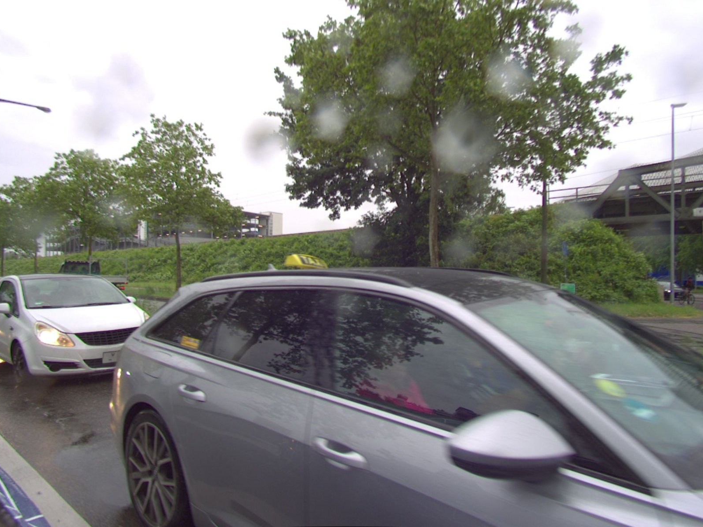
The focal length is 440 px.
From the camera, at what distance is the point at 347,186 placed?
77.4 ft

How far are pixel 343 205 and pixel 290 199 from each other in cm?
524

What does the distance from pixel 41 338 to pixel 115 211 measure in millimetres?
36611

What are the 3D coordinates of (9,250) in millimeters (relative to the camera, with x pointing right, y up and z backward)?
(-43269, 1611, -54936)

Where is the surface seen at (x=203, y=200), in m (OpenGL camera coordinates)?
(-8.87, 3.70, -26.10)

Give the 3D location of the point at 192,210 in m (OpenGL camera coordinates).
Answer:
(-9.79, 3.14, -26.79)

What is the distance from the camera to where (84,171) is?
1401 inches

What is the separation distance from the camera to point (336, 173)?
2377 cm

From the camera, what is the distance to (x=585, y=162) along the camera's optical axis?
52.3ft

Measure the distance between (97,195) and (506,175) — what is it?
32.5 m

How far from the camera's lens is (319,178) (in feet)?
84.1

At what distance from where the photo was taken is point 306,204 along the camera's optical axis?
29032mm

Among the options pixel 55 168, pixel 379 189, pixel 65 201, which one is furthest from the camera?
pixel 55 168

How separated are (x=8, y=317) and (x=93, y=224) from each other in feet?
105

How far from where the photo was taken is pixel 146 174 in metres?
25.3

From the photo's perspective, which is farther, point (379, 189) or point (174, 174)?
point (174, 174)

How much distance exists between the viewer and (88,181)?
38714 millimetres

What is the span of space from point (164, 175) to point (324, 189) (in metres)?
10.2

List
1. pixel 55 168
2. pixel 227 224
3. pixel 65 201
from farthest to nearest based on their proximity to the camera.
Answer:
pixel 55 168 > pixel 65 201 > pixel 227 224

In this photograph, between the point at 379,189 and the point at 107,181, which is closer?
the point at 379,189

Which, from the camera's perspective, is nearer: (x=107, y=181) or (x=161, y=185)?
(x=161, y=185)

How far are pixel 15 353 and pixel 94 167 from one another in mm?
35545

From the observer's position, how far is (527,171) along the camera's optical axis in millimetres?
17438
